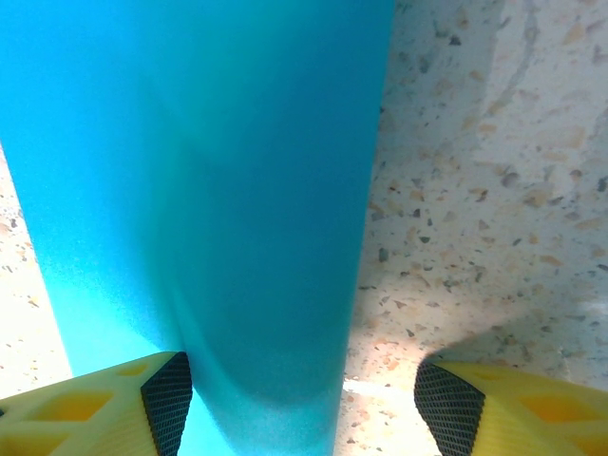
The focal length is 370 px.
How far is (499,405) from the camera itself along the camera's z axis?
0.205 feet

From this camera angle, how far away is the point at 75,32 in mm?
69

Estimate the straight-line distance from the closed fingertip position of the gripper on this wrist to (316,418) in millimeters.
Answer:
18

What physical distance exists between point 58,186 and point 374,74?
75 millimetres

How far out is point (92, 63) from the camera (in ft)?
0.231

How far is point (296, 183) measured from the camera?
7.1 centimetres

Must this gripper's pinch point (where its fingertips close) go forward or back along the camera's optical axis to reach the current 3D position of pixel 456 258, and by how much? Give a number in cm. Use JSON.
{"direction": "back", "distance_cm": 1.9}

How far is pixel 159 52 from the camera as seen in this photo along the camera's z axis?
0.066 meters

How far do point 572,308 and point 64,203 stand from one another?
11.4cm

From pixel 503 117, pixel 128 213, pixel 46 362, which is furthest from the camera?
pixel 46 362

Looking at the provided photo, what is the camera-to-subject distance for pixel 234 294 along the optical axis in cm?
8.6

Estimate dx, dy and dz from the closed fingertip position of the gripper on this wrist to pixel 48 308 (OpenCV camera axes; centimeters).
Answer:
(-7.6, -1.2, 1.4)

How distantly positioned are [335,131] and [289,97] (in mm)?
10

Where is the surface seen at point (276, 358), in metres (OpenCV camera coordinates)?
(-0.007, 0.031, 0.092)

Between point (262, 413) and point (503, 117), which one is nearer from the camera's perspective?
point (503, 117)

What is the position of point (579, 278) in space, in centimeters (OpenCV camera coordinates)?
(5.2, 0.9, 7.0)

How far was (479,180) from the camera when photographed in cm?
6.6

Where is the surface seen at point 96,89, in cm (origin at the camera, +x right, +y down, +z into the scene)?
(-4.1, -2.8, 7.2)

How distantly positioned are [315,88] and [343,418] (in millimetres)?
85

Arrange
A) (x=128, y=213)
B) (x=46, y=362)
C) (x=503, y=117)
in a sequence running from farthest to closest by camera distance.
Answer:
(x=46, y=362) > (x=128, y=213) > (x=503, y=117)

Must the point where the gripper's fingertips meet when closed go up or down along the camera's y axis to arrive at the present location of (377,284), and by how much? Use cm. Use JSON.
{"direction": "up", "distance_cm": 2.3}

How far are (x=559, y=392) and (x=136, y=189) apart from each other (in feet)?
0.305

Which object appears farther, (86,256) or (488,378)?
(86,256)

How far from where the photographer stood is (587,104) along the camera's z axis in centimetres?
5.8

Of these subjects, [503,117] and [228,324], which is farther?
[228,324]

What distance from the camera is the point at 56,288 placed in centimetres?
10.3

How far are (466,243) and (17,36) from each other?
96 mm
